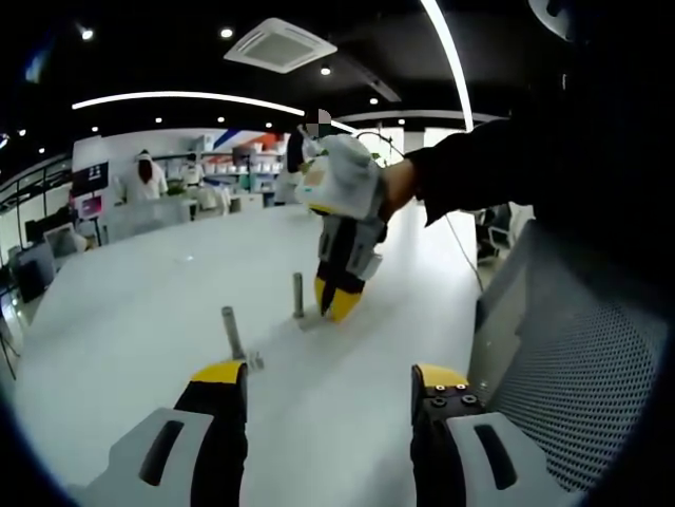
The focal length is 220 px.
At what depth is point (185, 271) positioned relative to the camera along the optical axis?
15.71 inches

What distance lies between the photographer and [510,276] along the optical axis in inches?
9.91

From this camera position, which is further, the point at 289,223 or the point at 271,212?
the point at 271,212

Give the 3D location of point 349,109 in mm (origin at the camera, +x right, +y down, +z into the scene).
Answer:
(345, -3425, 4188)

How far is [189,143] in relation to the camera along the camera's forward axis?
136.19 inches

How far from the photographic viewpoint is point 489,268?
2396 millimetres

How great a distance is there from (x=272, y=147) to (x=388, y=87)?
3067 millimetres

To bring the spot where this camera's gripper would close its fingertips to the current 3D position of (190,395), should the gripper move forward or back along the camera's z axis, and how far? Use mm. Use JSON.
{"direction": "back", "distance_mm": 50}

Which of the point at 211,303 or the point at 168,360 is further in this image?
the point at 211,303

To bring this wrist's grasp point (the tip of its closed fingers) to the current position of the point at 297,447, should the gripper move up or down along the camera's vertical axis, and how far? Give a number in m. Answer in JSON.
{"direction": "down", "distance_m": 0.074}

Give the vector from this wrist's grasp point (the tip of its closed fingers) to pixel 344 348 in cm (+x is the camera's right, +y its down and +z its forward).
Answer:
(0.7, 3.4, 11.2)

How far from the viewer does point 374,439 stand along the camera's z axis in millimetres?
125

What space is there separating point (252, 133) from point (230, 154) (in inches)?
33.41

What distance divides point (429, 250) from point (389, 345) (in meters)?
0.43

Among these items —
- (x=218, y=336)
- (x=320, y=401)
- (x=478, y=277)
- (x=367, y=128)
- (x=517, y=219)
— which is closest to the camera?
(x=320, y=401)

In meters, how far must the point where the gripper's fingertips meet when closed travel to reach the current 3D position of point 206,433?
0.08

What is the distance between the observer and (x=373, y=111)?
409.6cm

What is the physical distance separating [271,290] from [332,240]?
0.486 feet

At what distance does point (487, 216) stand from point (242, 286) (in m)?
3.17

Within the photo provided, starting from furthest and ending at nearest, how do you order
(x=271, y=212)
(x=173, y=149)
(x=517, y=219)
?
(x=173, y=149) > (x=517, y=219) > (x=271, y=212)

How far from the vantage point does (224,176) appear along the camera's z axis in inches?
150.15

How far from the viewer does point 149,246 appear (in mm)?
577

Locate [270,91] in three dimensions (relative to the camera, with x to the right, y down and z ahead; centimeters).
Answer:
(-118.6, -316.3, 314.9)

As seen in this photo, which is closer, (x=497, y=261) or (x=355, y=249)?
(x=355, y=249)

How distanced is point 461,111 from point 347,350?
4.76 m

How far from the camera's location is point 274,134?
4746 mm

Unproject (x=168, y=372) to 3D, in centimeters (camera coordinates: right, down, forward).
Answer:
(-16.8, 11.2, 15.9)
